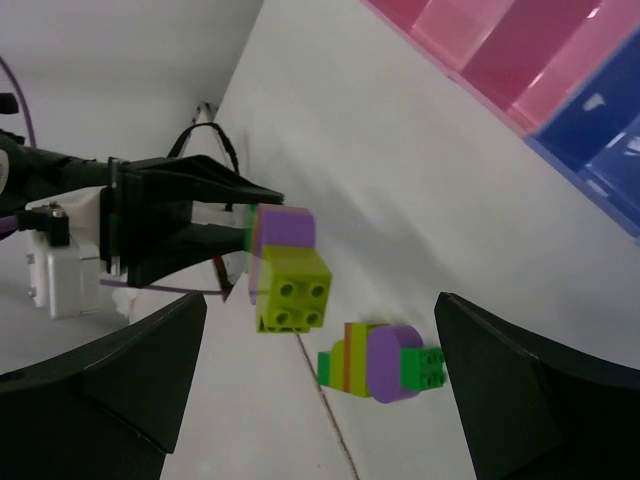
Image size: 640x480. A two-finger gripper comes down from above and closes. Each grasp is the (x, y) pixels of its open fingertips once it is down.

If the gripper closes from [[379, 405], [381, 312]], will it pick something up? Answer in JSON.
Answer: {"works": true}

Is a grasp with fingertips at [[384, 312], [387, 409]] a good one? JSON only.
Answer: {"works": true}

